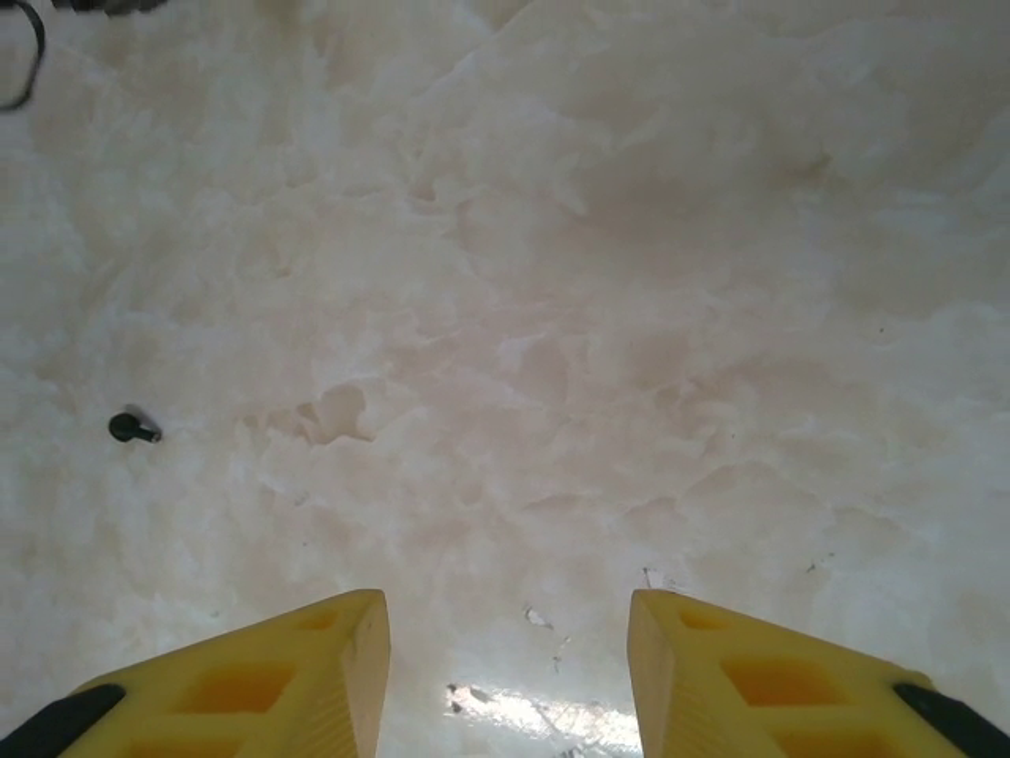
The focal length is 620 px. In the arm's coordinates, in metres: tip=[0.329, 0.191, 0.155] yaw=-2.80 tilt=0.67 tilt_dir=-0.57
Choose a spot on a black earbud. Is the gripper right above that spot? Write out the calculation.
Black earbud: pixel (134, 428)
Spot straight below the gripper: (680, 504)
Offset right in the image ≈ -0.289 m
Offset up in the image ≈ 0.027 m
Image right, in the arm's axes = (cos(yaw), sin(yaw)) = (cos(-2.80), sin(-2.80)) = (-0.942, -0.335)
Image up, in the arm's axes = (-sin(yaw), cos(yaw)) = (0.335, -0.942)
Move = offset right * image right + offset up * image up = -0.289 * (-0.942, -0.335) + 0.027 * (0.335, -0.942) = (0.281, 0.071) m
Goal = tip + move = (0.329, 0.191) + (0.281, 0.071) = (0.610, 0.262) m
Distance to move = sqrt(0.281^2 + 0.071^2) = 0.290 m
Lined up (within 0.02 m)? 0.290 >= 0.02, so no
